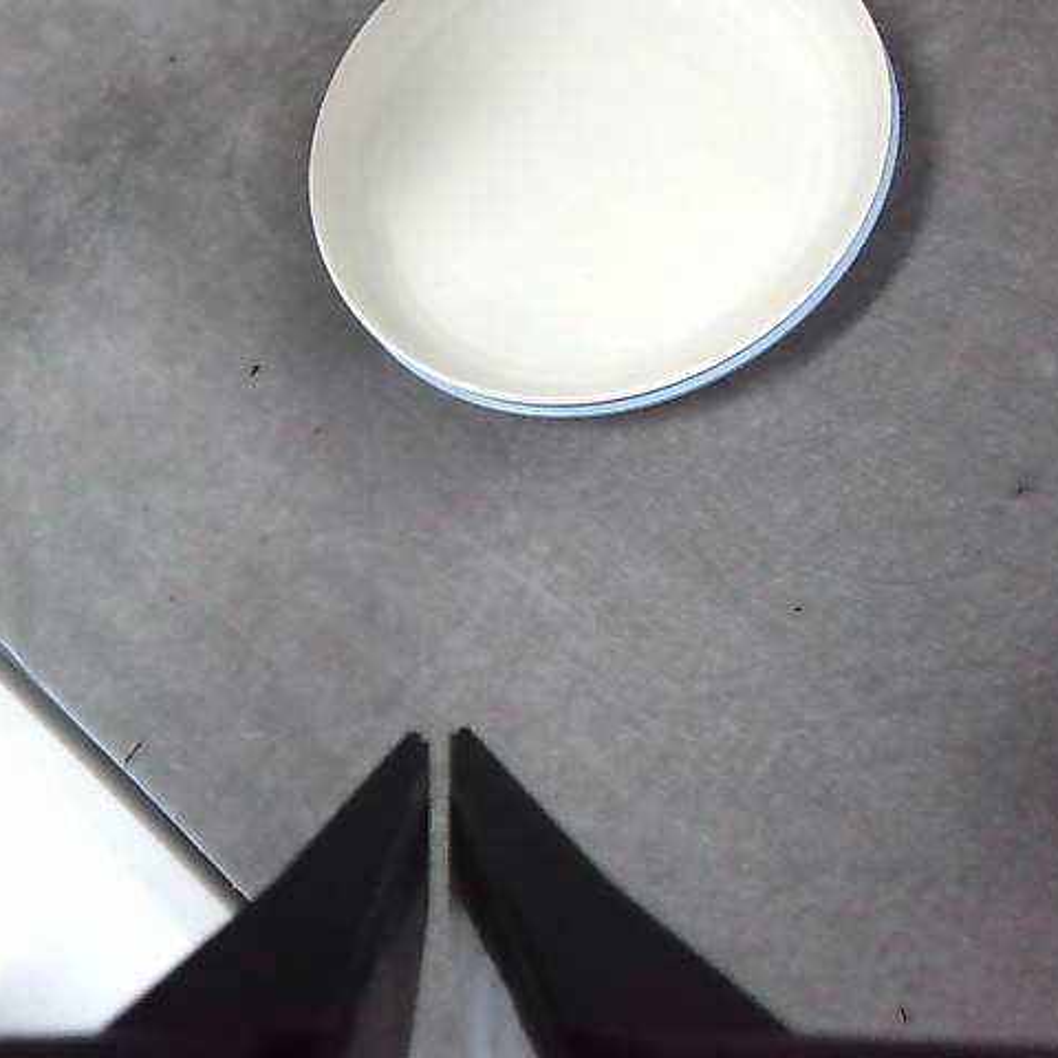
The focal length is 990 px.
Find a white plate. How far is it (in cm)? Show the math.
Location: (580, 203)
Edges: (311, 207), (880, 207)
Size in pixels = 880 - 311 = 569 px
Physical size ≈ 19.8 cm
Depth = focal length · physical size / size in pixels = 990 · 19.8 / 569 = 34.4 cm
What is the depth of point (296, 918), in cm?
8.0
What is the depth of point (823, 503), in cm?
31.7
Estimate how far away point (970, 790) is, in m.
0.282
